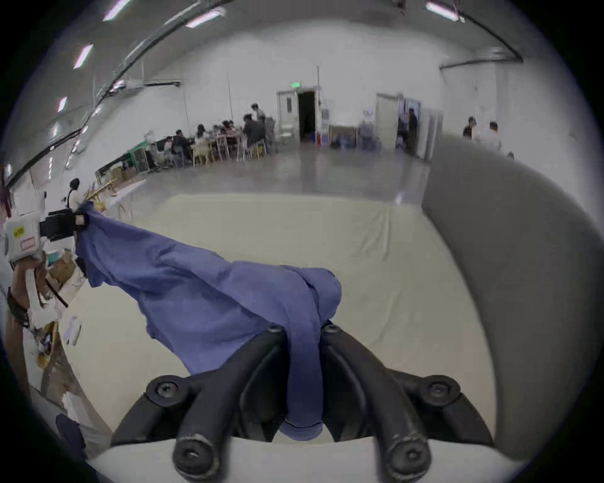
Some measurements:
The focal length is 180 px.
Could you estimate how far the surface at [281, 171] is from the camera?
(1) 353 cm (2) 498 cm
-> (1)
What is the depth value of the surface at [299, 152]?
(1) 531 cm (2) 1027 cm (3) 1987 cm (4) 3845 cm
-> (1)
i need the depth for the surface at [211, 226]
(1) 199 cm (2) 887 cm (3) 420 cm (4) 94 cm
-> (4)
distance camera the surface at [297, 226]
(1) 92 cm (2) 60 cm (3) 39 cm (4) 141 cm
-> (1)
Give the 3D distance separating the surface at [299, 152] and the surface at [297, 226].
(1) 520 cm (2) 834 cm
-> (1)
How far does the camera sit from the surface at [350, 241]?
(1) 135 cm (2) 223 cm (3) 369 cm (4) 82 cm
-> (4)
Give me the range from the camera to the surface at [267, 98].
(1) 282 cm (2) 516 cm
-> (2)
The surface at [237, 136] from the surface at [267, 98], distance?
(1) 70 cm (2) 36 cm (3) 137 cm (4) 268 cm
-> (4)
